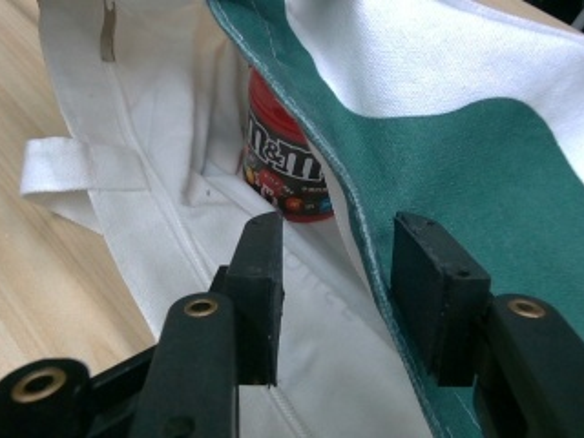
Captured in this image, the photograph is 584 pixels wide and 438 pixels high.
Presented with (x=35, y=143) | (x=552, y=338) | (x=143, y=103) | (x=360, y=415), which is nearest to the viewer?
(x=552, y=338)

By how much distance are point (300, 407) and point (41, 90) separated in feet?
0.777

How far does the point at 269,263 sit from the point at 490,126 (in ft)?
0.476

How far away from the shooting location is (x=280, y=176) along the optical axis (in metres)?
0.187

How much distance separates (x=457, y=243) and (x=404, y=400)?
102mm

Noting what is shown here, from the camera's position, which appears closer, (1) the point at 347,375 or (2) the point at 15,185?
(1) the point at 347,375

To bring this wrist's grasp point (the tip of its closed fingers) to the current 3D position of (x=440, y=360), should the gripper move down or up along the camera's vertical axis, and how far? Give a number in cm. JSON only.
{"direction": "down", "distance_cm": 2.1}

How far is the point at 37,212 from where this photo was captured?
0.198 m

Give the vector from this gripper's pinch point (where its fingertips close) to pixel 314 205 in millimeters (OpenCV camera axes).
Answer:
(-1, -13, 89)

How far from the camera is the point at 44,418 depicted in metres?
0.052

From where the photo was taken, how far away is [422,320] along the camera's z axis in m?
0.081

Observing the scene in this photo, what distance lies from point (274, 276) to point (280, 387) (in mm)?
99

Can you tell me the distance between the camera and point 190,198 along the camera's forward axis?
0.184 m

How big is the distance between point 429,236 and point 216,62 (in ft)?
0.659

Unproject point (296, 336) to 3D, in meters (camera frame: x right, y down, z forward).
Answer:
(0.002, 0.050, 0.169)

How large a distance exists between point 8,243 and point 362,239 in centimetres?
17.3

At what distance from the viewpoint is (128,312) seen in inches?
6.96

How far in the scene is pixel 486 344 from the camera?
0.228ft

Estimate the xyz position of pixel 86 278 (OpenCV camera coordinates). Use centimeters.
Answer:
(-9.3, 2.7, 18.3)

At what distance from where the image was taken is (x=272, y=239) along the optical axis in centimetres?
8.7

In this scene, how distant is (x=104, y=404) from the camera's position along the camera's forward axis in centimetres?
6.5

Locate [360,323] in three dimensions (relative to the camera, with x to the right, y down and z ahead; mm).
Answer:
(31, 47, 176)

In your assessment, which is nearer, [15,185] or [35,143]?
[35,143]

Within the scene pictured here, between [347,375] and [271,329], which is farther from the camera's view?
[347,375]

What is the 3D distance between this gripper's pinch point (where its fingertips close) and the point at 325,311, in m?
0.071

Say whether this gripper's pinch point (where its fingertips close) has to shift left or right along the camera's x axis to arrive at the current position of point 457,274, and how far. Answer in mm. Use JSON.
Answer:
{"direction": "right", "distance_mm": 18}

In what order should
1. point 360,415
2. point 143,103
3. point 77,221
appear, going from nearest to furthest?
point 360,415 → point 77,221 → point 143,103
